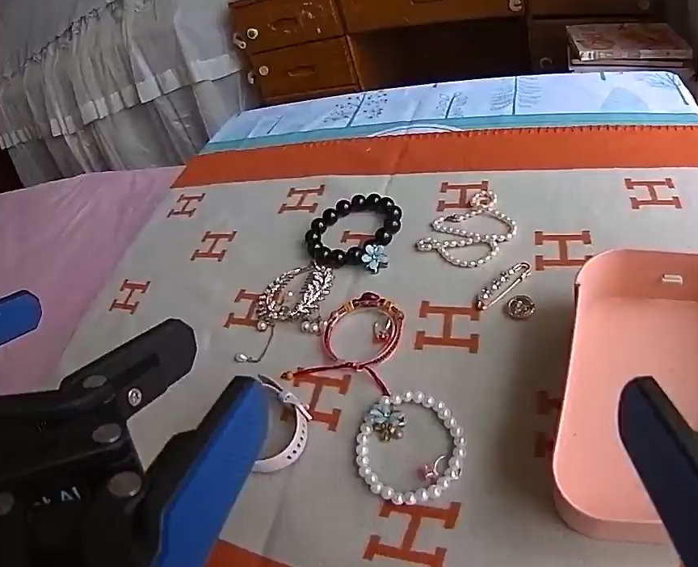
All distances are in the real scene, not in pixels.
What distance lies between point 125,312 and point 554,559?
1.469 ft

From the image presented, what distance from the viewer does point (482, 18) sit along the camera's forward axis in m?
1.08

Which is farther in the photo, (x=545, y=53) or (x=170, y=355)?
(x=545, y=53)

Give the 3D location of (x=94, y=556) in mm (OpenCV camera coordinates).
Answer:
(-43, 44, 63)

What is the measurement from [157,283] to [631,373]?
44.7 centimetres

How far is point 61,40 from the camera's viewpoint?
59.94 inches

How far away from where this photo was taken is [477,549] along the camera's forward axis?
0.24 m

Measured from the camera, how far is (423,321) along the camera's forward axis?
35.9 centimetres

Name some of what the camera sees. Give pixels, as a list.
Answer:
- pearl bracelet (412, 447)

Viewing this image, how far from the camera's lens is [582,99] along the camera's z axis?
502mm

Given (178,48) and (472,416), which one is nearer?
(472,416)

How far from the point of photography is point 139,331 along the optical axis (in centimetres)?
45.8

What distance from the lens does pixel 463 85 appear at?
605 mm

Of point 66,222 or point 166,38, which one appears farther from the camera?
point 166,38

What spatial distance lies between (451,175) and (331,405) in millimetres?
258

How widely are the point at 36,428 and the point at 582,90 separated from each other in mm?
610

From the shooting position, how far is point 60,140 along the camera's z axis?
1759 millimetres

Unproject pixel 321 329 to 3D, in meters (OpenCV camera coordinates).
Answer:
(-0.022, 0.036, 0.384)
